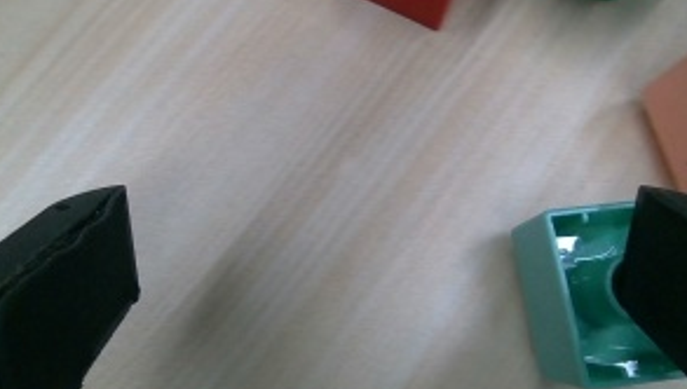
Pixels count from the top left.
Operator: Does the gap between the lens and the point at x=184, y=226 exceed 8 inches? Format: JSON
Robot: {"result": false}
Operator: From this vantage point, how far off is the mint block at x=585, y=305, in inches? Format: JSON
Robot: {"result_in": 4.0}
Operator: Say the depth of the point at x=355, y=289. [inches] Format: JSON
Robot: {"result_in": 4.5}
Operator: camera to the point at x=538, y=115 distance pls
[inches] Format: JSON
Robot: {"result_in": 5.0}
Operator: What is the true 3D distance from the point at x=282, y=137 to the mint block at x=585, y=305, in inches? Format: JSON
Robot: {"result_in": 3.0}
